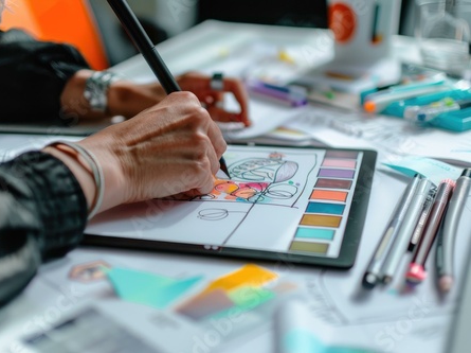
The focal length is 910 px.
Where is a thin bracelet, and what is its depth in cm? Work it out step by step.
Location: (93, 171)
Opposite edges: (70, 141), (101, 206)
Apparent span = sqrt((101 - 70)^2 + (206 - 141)^2) = 72 px
Physical span ≈ 5.0 cm
Distance = focal length * physical span / apparent span = 910 * 5.0 / 72 = 63.2 cm
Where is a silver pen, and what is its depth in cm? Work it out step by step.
Location: (390, 235)
Opposite edges: (365, 287), (417, 175)
Apparent span = sqrt((417 - 365)^2 + (287 - 175)^2) = 123 px
Physical span ≈ 8.1 cm
Distance = focal length * physical span / apparent span = 910 * 8.1 / 123 = 59.9 cm
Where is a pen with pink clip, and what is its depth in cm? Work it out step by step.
Location: (430, 233)
Opposite edges: (411, 284), (449, 179)
Apparent span = sqrt((449 - 411)^2 + (284 - 179)^2) = 112 px
Physical span ≈ 7.5 cm
Distance = focal length * physical span / apparent span = 910 * 7.5 / 112 = 60.9 cm
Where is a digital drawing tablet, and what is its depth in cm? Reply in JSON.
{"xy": [237, 206], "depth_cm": 66.6}
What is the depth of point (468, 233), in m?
0.623
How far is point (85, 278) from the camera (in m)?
0.592
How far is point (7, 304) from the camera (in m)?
0.573
